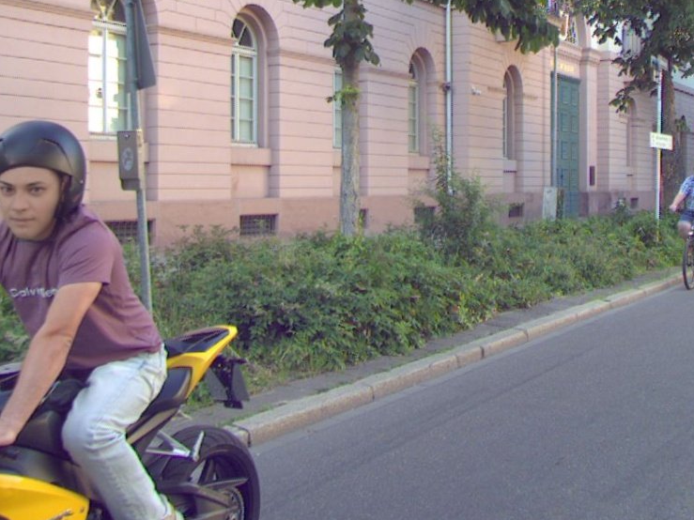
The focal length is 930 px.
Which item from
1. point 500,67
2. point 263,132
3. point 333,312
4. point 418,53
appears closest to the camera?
point 333,312

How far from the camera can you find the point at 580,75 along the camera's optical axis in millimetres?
30473

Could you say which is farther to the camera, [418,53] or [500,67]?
[500,67]

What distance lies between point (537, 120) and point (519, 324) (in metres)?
17.4

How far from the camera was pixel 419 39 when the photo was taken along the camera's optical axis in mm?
21102

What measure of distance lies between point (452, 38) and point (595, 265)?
1078cm

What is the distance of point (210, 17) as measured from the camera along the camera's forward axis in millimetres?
15313

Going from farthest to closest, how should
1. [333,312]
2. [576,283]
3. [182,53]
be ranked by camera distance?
1. [182,53]
2. [576,283]
3. [333,312]

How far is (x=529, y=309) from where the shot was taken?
33.8 ft

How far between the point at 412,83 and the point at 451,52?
4.14 feet

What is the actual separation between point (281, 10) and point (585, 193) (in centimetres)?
1700

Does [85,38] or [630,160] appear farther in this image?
[630,160]

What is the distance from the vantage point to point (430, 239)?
13.5 meters

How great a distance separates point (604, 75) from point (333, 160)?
53.2 feet

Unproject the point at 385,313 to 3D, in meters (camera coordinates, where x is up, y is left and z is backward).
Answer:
(-0.43, -0.33, -7.98)

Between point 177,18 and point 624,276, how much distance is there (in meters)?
7.84

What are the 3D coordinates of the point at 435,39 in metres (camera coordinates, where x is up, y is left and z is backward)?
(5.04, -2.11, -21.78)

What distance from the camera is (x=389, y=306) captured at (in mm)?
8160

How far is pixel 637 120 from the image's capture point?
34116mm

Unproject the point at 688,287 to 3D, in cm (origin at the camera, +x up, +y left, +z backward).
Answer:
(-37, -483, -1307)

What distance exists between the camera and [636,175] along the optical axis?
34.3 metres

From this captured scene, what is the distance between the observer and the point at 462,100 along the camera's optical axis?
22.3 metres
